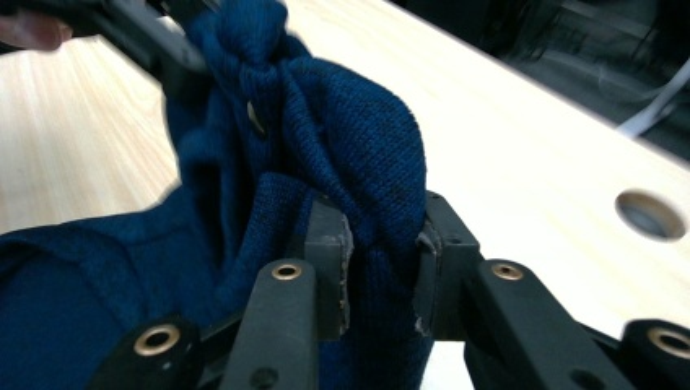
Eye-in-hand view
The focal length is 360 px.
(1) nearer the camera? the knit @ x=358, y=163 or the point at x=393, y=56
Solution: knit @ x=358, y=163
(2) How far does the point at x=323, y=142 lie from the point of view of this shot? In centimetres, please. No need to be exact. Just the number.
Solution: 9
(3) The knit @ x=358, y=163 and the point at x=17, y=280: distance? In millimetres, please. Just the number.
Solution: 263
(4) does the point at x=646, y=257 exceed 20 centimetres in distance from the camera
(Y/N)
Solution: Y
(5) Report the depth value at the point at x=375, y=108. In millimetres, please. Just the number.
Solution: 84
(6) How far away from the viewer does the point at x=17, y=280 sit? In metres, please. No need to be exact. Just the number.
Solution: 0.23
